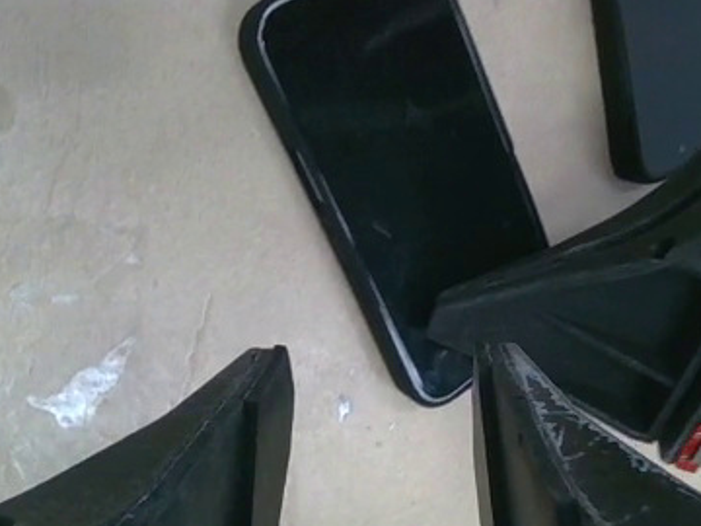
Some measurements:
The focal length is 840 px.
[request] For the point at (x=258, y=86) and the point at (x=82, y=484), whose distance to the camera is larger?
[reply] The point at (x=258, y=86)
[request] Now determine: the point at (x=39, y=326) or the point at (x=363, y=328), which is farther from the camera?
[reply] The point at (x=363, y=328)
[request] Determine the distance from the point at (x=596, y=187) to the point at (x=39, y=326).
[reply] 21.7 cm
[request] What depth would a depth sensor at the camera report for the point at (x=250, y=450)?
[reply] 11.7 cm
